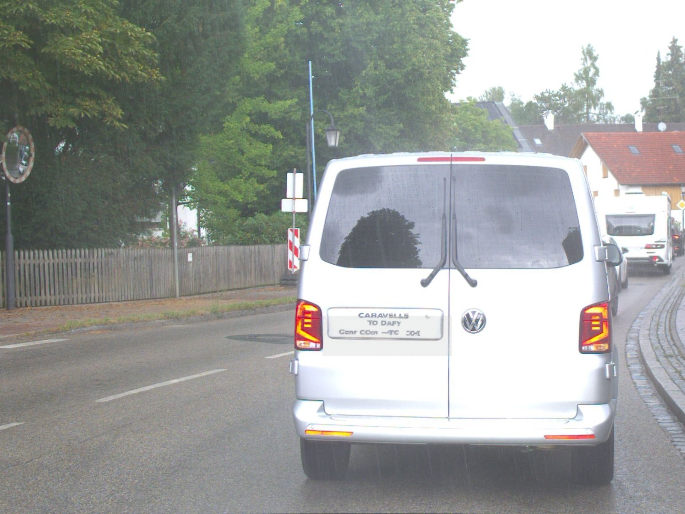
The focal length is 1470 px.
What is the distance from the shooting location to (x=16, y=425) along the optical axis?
11432mm

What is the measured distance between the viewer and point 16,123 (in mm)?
24328

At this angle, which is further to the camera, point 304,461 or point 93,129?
point 93,129

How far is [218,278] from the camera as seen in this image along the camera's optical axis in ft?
103

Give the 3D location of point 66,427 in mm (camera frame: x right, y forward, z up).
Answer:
(-2145, 11426, -1313)

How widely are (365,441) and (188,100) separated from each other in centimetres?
2170

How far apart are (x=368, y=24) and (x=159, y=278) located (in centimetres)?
1858

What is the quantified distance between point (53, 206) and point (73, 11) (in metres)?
4.97

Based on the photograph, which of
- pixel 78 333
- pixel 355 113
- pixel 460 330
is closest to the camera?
pixel 460 330

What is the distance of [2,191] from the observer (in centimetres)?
2671

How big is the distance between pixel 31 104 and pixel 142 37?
2.62 metres

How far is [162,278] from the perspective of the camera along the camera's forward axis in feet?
94.0

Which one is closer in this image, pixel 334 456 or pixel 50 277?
pixel 334 456

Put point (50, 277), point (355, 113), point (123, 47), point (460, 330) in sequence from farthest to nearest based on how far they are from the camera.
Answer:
1. point (355, 113)
2. point (50, 277)
3. point (123, 47)
4. point (460, 330)

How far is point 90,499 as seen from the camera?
833cm

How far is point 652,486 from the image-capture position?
8.69m

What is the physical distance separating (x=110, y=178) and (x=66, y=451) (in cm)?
1700

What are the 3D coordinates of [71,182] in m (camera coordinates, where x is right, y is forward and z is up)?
(-4.85, 26.31, 1.33)

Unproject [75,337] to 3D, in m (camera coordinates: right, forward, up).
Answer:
(-3.60, 19.84, -1.08)

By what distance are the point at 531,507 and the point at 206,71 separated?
2005 centimetres

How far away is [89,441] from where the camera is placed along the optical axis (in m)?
10.7

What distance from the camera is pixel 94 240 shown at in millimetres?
27194

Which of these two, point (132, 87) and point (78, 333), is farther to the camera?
point (132, 87)
